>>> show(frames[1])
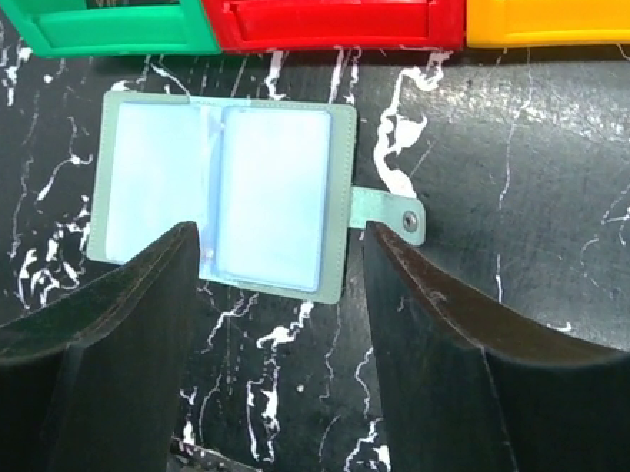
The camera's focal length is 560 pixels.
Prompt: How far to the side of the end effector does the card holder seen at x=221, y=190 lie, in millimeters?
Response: Roughly 34 mm left for the card holder seen at x=221, y=190.

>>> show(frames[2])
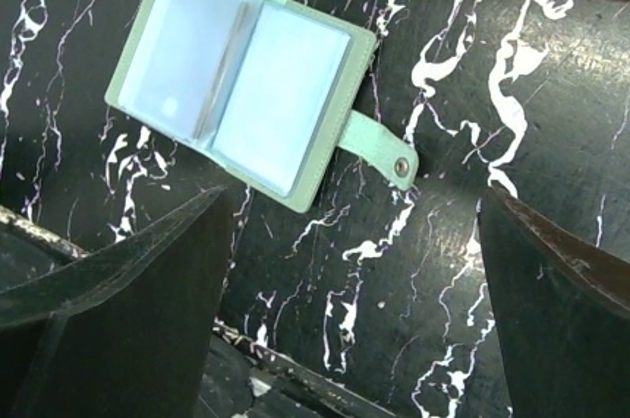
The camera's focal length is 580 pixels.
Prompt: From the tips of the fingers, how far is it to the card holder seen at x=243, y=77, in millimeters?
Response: Around 195 mm to the card holder seen at x=243, y=77.

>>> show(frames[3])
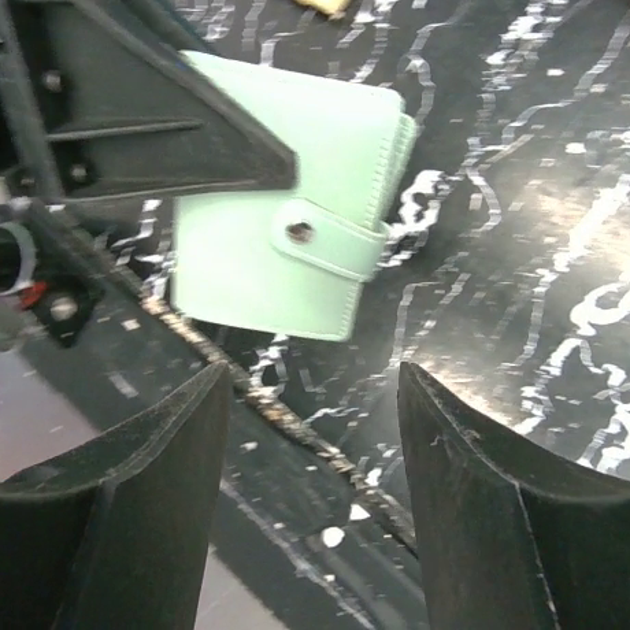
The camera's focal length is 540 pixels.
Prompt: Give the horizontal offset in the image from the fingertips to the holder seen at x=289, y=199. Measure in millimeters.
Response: Looks like 9 mm left.

